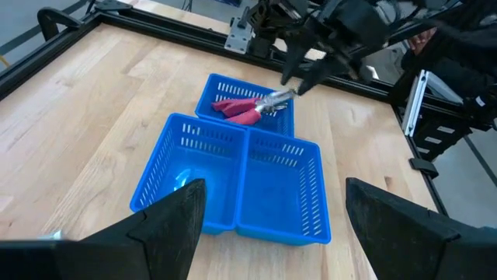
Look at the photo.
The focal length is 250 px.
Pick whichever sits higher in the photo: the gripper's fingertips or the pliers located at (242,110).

The pliers located at (242,110).

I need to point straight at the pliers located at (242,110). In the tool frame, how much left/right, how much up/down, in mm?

24 mm to the left, then 37 mm down.

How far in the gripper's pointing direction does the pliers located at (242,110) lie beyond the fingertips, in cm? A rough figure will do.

32 cm.

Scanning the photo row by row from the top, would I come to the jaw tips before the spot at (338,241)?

Yes.

